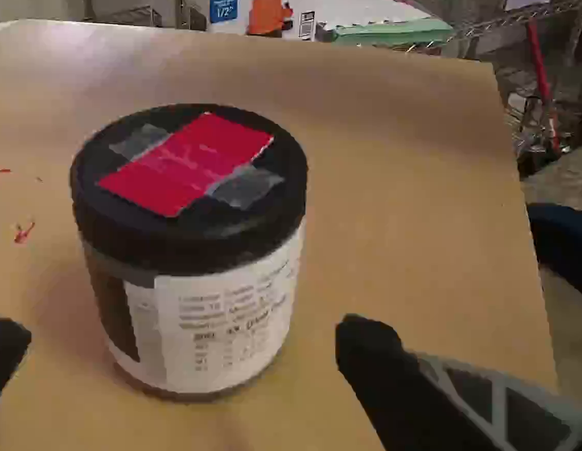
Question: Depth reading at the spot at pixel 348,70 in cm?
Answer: 39.6cm.

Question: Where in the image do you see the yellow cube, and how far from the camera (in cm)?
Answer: Not in view.

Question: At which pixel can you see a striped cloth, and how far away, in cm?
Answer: Striped cloth not visible.

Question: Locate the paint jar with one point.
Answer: 190,253

